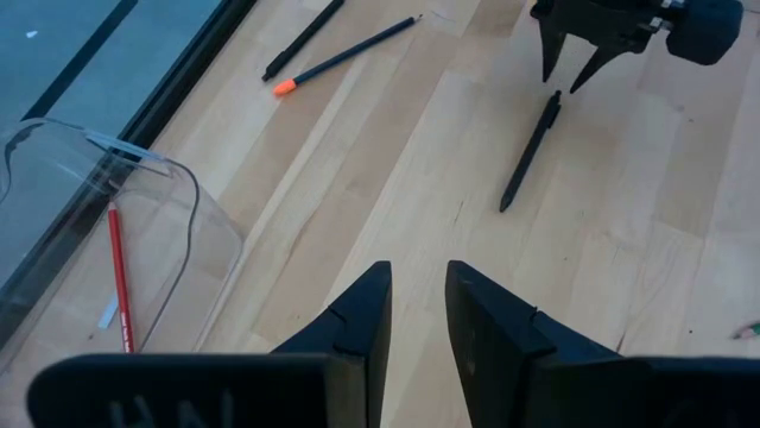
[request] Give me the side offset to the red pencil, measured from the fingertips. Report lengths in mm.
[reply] 268 mm left
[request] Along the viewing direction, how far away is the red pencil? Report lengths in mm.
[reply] 365 mm
